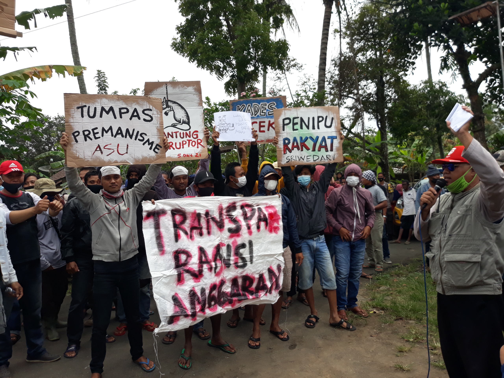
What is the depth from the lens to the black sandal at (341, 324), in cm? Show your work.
Edges: (329, 322), (355, 329)
True span across the view ≈ 27.4 cm
Span in the image = √((355 − 329)² + (329 − 322)²) = 27 px
Focal length ≈ 390 px
Depth = focal length × true span / span in the image = 390 × 27.4 / 27 = 395.8 cm
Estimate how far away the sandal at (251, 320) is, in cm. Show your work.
Edges: (243, 317), (265, 324)
True span across the view ≈ 24.8 cm
Span in the image = √((265 − 243)² + (324 − 317)²) = 23 px
Depth = focal length × true span / span in the image = 390 × 24.8 / 23 = 420.5 cm
